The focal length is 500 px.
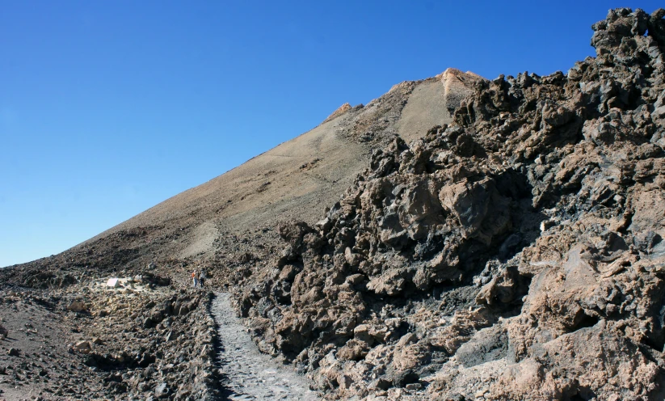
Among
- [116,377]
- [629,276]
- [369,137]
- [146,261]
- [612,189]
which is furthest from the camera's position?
[369,137]

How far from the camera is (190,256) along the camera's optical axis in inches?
1383

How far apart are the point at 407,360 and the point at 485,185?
3952mm

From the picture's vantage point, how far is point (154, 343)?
15.8m

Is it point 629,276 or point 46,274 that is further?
point 46,274

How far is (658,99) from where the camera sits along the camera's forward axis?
10.2 m

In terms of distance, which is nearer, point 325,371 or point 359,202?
point 325,371

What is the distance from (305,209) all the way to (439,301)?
96.1 ft

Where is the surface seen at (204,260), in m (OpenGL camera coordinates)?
(-8.39, -3.93, -32.88)

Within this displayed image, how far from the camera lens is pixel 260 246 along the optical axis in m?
32.2

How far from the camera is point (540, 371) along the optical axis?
18.6ft

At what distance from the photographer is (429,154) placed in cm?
1218

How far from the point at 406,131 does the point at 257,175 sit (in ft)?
57.0

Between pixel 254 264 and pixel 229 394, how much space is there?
17.4m

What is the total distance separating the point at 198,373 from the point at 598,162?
9188 millimetres

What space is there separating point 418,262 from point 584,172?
3.69 meters

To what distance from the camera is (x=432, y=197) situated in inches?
423

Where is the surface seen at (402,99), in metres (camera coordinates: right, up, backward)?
(9.69, 13.86, -69.38)

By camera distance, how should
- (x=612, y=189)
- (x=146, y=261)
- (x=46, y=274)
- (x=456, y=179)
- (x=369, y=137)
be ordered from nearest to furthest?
(x=612, y=189) → (x=456, y=179) → (x=46, y=274) → (x=146, y=261) → (x=369, y=137)

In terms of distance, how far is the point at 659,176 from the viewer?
304 inches

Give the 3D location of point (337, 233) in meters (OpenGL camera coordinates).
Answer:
(0.13, -0.87, -13.38)

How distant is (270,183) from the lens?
5197cm

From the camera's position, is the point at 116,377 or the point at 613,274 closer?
the point at 613,274
